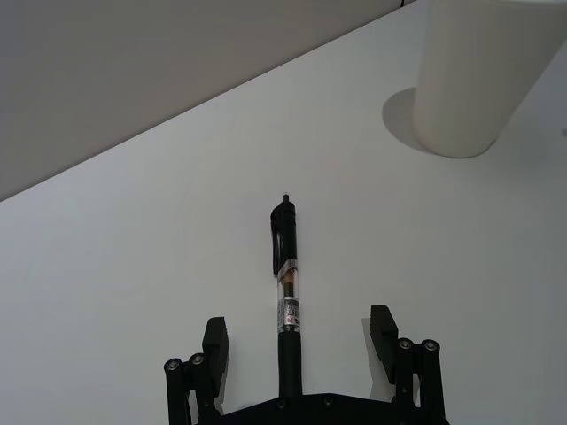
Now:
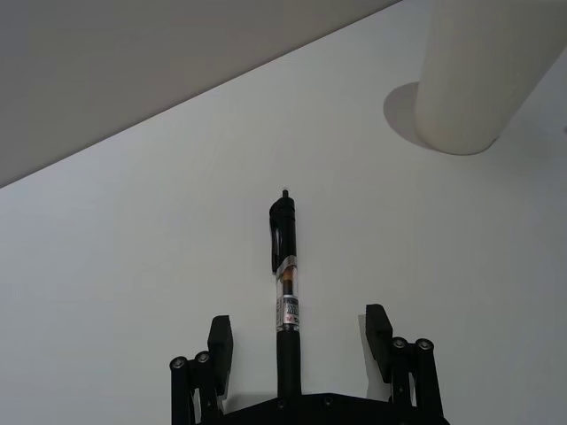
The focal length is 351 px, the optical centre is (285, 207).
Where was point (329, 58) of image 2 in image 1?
[328, 67]
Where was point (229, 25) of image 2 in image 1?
[229, 35]
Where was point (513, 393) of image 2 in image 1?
[516, 393]
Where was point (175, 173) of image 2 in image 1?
[178, 179]
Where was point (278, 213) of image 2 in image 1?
[279, 218]
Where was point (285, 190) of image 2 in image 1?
[286, 195]
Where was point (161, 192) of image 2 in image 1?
[164, 198]
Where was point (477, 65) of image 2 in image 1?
[472, 69]
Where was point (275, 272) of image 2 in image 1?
[276, 275]
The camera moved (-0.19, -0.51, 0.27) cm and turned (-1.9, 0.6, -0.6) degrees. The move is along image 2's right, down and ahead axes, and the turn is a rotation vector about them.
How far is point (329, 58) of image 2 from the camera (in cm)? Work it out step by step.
Same point in image 1: (328, 67)
Lens distortion: small
Without the rotation = (328, 67) rotated by (1.9, -0.6, 0.6) degrees = (326, 54)
Shift in y = 54 - 58 = -4 px, too small to triangulate
Depth by eye ~ 33.7 cm
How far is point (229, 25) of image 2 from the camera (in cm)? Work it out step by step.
Same point in image 1: (229, 35)
Lens distortion: small
Without the rotation = (229, 35) rotated by (1.9, -0.6, 0.6) degrees = (226, 19)
Shift in y = 19 - 25 = -6 px, too small to triangulate
Depth by eye ~ 28.2 cm
